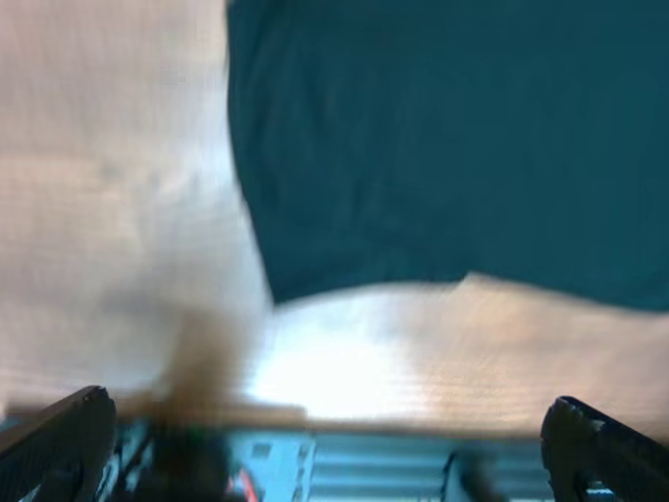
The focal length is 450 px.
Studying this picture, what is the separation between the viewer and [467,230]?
0.404 m

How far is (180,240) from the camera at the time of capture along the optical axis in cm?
36.7

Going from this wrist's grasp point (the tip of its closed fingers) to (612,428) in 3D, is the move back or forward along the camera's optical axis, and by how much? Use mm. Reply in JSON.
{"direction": "back", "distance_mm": 20}

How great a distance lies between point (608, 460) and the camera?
7.4cm

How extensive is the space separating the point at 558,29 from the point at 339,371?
0.356 meters

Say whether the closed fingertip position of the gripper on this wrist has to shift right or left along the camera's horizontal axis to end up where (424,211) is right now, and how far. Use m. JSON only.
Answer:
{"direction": "right", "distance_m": 0.080}

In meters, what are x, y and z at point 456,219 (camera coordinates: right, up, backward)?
(0.108, 0.028, -0.401)

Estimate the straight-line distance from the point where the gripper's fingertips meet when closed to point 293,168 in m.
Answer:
0.299

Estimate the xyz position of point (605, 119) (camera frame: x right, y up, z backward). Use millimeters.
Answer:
(247, 120, -411)

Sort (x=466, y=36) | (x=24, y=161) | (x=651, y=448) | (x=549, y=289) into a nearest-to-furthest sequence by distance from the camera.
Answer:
(x=651, y=448) → (x=24, y=161) → (x=466, y=36) → (x=549, y=289)

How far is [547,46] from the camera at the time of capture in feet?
1.293

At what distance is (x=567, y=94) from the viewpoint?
403 millimetres

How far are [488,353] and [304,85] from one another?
0.952 feet

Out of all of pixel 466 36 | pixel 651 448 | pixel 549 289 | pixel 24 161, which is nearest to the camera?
pixel 651 448

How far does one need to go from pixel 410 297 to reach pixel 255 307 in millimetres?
136

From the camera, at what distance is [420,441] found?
1.365ft

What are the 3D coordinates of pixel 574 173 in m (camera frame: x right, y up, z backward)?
(0.220, 0.071, -0.413)

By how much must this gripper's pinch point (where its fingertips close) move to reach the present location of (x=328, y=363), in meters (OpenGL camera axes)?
(-0.004, -0.065, -0.304)

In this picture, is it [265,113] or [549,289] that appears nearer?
[265,113]

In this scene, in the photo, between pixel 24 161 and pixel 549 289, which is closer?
pixel 24 161

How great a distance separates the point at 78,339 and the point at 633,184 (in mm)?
510

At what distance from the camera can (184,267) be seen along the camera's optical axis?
37.0cm

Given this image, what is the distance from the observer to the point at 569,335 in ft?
1.424

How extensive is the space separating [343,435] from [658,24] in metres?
0.469

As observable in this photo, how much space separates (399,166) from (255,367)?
0.694ft

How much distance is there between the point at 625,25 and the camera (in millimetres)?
403

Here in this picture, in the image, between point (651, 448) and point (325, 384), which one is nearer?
point (651, 448)
